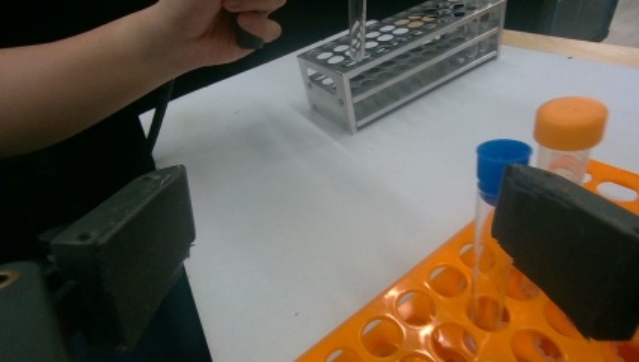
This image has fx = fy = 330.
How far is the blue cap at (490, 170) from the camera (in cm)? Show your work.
True size ≈ 1.9 cm
Edge pixels: (478, 186), (513, 141)
Size in pixels = √((513 − 478)² + (186 − 141)²) = 57 px
Depth = focal length × true size ÷ size in pixels = 330 × 1.9 ÷ 57 = 11.0 cm
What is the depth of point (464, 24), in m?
0.40
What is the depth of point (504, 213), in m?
0.09
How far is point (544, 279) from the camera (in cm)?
7.6
